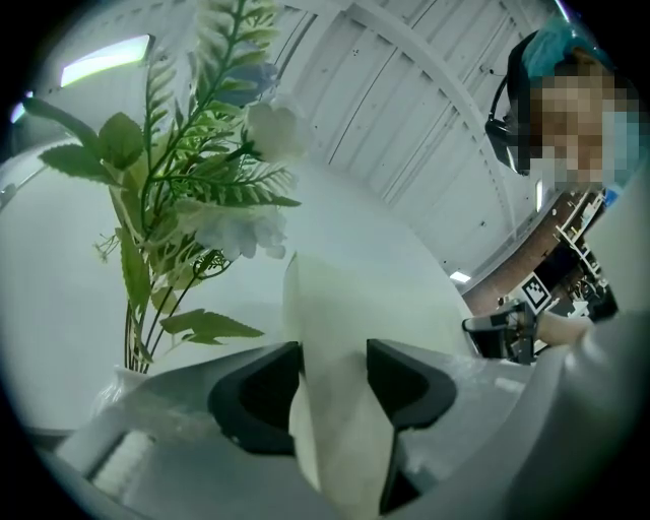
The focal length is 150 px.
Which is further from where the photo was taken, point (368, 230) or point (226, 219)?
point (368, 230)

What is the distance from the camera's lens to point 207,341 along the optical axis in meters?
0.09

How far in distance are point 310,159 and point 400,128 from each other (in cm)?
92.4

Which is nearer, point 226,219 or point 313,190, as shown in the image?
point 226,219

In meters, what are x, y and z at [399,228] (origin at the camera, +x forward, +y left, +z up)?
(0.756, -0.370, 0.192)

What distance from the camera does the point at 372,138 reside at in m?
1.13

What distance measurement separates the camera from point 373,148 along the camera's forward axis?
47.22 inches

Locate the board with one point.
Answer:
(326, 334)

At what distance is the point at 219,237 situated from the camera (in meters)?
0.07

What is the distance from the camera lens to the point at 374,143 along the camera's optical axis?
1.16 m

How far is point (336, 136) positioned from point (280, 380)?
5.056ft

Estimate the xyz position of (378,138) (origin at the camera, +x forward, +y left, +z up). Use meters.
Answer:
(1.131, -0.444, 1.147)

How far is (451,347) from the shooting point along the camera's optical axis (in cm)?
23.1

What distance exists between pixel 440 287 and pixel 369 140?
1368 mm

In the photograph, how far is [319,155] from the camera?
1.19 meters

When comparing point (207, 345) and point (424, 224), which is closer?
point (207, 345)

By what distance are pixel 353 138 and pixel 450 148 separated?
116.5 cm

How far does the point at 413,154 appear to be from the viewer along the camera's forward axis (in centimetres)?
126.6
